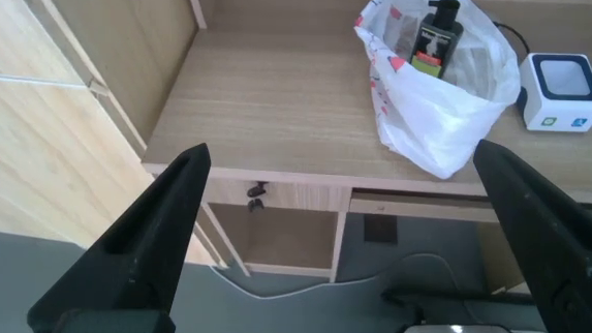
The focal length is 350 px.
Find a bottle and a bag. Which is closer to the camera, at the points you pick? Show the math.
Bottle: at (440, 29), depth ≈ 50.6 cm
Bag: at (436, 115), depth ≈ 42.0 cm
Compare the depths: 42.0 < 50.6
Answer: bag
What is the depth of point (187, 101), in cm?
56.1
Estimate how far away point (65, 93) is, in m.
0.450
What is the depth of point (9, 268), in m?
1.140
